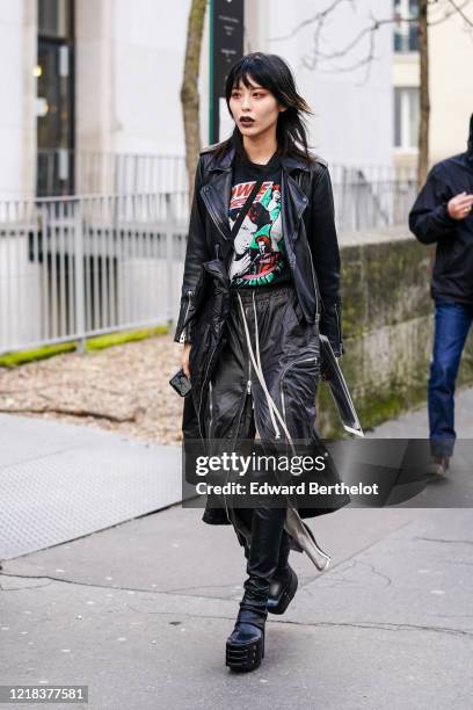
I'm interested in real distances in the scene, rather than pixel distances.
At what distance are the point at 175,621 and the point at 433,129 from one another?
132 feet

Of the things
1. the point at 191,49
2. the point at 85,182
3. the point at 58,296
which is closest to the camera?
the point at 191,49

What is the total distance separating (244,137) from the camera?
4.76 metres

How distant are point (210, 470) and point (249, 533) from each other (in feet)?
0.88

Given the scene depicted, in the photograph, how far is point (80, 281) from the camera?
39.9 feet

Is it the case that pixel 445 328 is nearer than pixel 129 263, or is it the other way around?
pixel 445 328

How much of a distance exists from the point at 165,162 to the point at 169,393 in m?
8.56

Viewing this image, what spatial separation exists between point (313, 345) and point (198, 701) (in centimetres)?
125

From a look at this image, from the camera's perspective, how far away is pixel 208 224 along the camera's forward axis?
4773 mm

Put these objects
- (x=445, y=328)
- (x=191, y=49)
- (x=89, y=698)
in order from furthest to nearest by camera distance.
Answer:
(x=191, y=49)
(x=445, y=328)
(x=89, y=698)

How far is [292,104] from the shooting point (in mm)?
4684

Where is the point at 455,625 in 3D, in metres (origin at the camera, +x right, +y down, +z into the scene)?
(0.79, 0.98, 5.02)

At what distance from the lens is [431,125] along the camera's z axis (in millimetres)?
44312

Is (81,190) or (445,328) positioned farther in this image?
(81,190)

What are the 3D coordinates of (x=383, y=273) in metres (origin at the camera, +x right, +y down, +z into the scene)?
(0.95, -0.53, 8.96)

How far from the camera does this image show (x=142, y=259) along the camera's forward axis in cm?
1300

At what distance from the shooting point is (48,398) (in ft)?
31.9

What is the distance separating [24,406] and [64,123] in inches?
351

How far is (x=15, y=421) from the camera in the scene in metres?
8.84

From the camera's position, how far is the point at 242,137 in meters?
4.80

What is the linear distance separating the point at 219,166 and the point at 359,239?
4.14 meters

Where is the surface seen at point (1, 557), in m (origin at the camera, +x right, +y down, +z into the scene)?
(-1.02, 0.88, 6.06)

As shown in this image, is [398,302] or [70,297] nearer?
[398,302]
